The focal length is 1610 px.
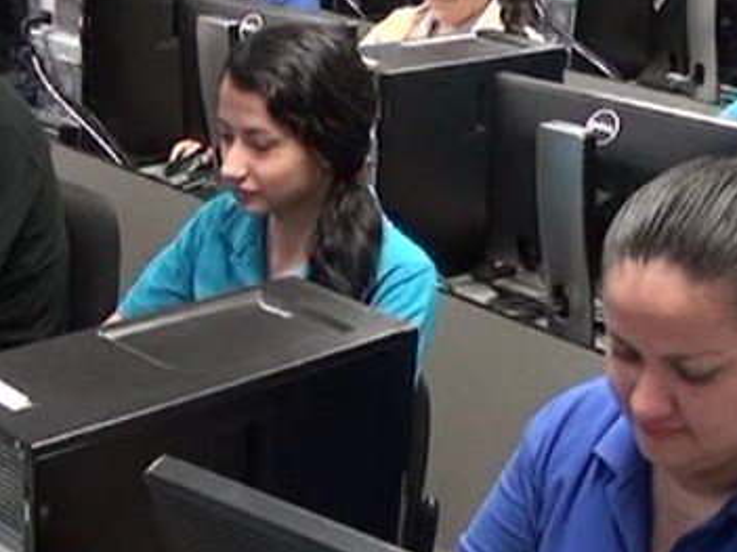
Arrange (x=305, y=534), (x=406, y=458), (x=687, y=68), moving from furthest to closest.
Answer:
(x=687, y=68) > (x=406, y=458) > (x=305, y=534)

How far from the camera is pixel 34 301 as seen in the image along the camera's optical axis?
222cm

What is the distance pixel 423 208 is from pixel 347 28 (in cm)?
35

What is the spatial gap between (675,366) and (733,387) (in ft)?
0.16

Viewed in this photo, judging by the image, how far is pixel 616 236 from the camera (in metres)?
1.28

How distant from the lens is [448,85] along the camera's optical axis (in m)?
2.67

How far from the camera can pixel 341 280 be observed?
196 centimetres

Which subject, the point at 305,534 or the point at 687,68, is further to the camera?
the point at 687,68

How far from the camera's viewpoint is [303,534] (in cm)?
104

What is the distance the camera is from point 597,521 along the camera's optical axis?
139 centimetres

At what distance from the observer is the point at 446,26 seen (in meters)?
3.45

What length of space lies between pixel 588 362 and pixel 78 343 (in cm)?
117

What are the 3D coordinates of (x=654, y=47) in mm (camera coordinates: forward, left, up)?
(4396, -784, 628)

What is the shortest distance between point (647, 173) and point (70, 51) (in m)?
1.50

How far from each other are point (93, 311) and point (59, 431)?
113cm

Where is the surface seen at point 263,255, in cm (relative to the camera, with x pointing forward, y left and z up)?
(210, 14, 3)

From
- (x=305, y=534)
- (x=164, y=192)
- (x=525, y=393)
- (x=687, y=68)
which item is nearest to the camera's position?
(x=305, y=534)

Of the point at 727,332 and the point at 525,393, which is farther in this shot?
the point at 525,393

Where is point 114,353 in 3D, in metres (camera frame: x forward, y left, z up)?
(1.36, 0.21, -0.07)

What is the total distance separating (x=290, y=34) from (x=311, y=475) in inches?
30.4

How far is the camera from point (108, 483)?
124cm

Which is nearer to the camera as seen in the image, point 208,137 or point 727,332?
point 727,332

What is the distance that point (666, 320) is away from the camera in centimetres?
124
